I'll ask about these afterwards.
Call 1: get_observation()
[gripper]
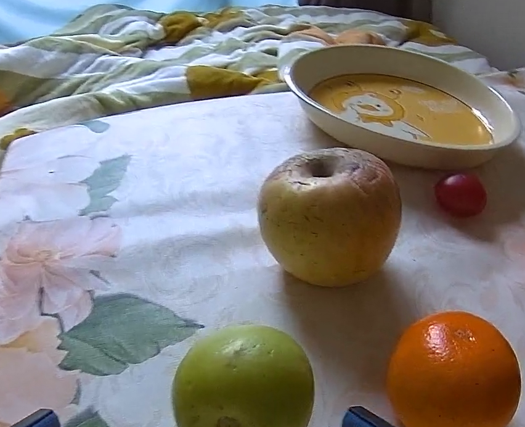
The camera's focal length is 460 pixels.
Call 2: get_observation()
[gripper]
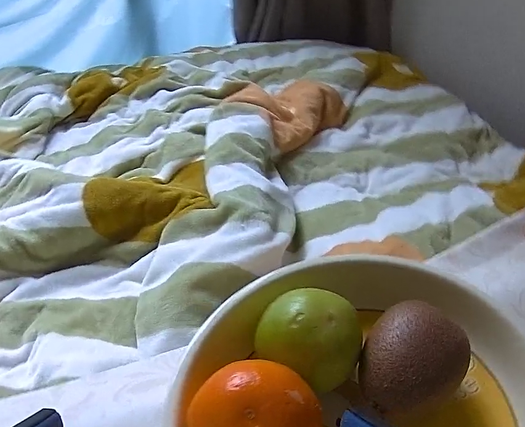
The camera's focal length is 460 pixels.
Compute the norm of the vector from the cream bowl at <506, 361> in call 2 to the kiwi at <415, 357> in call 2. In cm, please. About 6.9 cm
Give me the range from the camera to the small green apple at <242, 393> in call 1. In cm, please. About 13.8 cm
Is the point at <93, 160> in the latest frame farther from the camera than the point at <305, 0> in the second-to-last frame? No
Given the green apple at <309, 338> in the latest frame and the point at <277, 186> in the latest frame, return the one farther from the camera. The point at <277, 186> in the latest frame
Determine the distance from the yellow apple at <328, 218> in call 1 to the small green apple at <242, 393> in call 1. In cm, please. About 8.5 cm
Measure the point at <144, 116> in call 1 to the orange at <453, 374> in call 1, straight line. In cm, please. About 31.2 cm
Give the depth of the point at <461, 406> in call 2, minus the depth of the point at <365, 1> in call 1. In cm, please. -122.7 cm
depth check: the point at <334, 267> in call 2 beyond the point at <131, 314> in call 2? No
